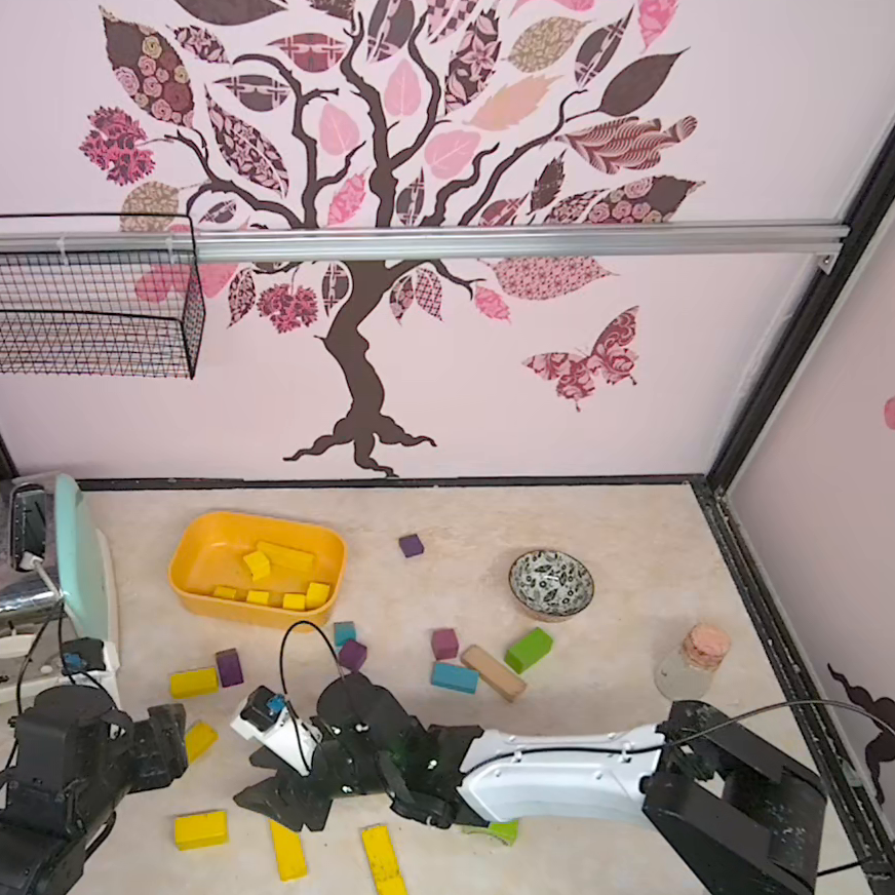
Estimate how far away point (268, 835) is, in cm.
86.6
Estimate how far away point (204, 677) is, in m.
1.000
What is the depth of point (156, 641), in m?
1.052
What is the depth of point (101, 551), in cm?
110.5
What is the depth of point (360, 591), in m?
1.098
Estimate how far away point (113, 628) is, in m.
1.034
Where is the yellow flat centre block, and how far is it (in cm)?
(285, 561), 111.6 cm
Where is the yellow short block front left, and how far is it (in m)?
(201, 830), 0.855 m
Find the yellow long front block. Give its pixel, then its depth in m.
(378, 839), 0.859 m
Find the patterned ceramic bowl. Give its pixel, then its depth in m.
(546, 583), 1.089 m
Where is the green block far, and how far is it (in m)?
(534, 649), 1.026 m
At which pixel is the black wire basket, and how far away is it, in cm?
(33, 317), 123.6 cm
